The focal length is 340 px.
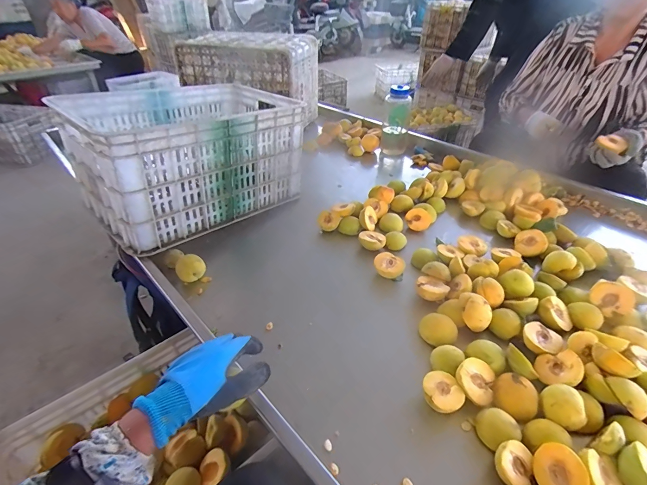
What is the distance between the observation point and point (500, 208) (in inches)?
37.07

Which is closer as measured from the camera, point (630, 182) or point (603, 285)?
point (603, 285)

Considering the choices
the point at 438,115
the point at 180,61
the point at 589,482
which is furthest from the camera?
the point at 438,115

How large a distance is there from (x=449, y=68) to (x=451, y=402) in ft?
7.37

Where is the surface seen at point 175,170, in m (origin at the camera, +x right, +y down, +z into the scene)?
(-0.301, -0.148, 0.702)

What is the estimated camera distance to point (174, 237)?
79.5 cm

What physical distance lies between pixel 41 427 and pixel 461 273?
0.88 m

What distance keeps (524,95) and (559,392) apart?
1.19 metres

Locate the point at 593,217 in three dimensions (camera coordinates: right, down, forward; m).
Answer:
(0.756, -0.071, 0.968)

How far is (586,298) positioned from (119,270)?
107.4 cm

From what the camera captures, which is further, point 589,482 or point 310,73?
point 310,73

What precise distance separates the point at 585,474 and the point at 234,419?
0.56 meters

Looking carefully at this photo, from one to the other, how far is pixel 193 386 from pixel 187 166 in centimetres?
48.2

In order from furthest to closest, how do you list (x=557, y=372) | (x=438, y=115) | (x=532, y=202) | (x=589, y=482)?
(x=438, y=115), (x=532, y=202), (x=557, y=372), (x=589, y=482)

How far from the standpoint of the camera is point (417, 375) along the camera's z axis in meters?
0.61

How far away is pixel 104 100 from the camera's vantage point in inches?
32.87

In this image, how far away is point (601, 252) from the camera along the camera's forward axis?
773 mm

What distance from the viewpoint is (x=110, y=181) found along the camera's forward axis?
0.67 m

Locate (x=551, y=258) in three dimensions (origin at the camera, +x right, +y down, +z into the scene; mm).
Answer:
(509, 36, 771)

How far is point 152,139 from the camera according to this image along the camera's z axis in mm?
641

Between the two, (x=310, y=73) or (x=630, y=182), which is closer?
(x=630, y=182)

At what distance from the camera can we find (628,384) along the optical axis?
1.677ft

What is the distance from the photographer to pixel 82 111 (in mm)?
823
